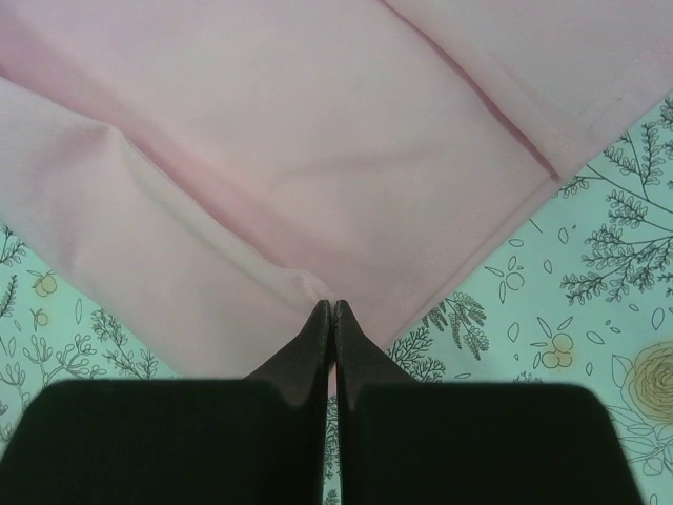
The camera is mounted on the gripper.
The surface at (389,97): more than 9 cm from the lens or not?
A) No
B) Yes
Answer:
B
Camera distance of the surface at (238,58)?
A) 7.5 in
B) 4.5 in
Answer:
A
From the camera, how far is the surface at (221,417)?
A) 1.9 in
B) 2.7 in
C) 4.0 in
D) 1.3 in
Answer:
D
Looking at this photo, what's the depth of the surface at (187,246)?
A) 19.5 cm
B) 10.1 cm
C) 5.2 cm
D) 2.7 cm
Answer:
A
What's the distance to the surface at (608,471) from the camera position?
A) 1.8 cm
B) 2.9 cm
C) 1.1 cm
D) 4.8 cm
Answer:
B
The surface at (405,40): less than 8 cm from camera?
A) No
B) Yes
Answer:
A
